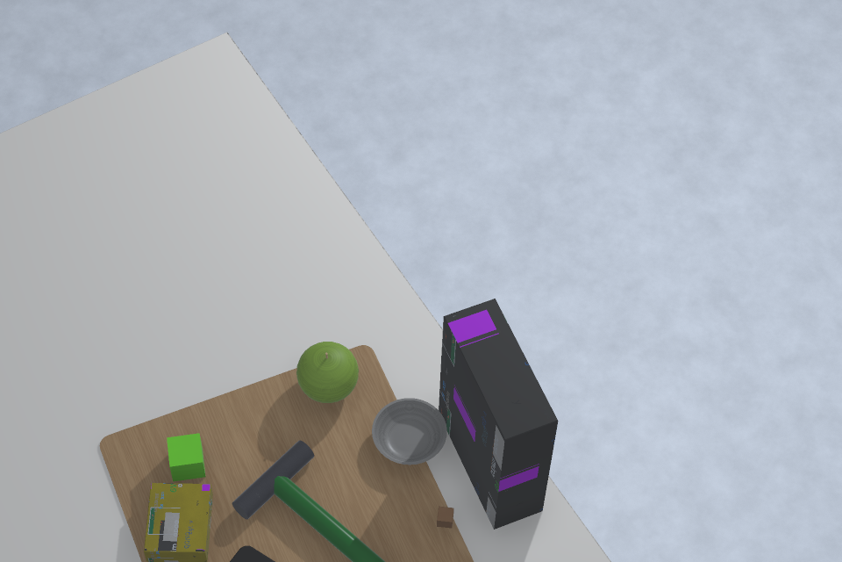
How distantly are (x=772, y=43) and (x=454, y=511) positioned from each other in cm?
185.8

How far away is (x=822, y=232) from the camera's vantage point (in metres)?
3.378

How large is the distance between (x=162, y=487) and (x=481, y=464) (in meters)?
0.372

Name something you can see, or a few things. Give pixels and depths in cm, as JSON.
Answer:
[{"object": "box", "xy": [495, 413], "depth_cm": 189.2}]

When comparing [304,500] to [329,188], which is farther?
[329,188]

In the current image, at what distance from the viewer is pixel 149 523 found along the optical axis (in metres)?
2.026

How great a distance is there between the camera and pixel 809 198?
3420mm

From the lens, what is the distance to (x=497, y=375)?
1917 mm

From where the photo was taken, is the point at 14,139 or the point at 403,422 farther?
the point at 14,139

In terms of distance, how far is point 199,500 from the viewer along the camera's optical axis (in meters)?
2.043

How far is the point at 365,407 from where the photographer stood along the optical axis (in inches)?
84.50

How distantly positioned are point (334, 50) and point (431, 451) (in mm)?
1653

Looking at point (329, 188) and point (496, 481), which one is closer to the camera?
point (496, 481)

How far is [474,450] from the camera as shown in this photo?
2.025 meters

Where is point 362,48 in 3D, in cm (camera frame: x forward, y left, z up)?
(360.4, 11.9, 47.3)

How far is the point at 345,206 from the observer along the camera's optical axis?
2.309 meters

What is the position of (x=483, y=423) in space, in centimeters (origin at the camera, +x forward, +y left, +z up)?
(194.1, -6.9, -15.6)

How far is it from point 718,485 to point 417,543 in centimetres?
116.1
